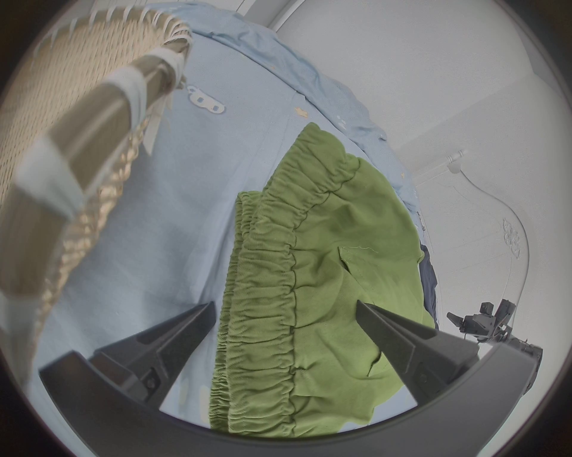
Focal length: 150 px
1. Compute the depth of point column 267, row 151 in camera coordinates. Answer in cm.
It's roughly 15.0 centimetres from the lens.
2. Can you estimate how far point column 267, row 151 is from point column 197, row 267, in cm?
I get 12.9 centimetres.
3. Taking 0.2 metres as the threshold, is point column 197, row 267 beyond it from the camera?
no
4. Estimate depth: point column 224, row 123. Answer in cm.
Point column 224, row 123 sits about 12.8 centimetres away.
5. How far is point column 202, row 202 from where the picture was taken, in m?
About 0.093 metres.
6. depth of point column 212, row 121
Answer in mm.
Depth: 119 millimetres.
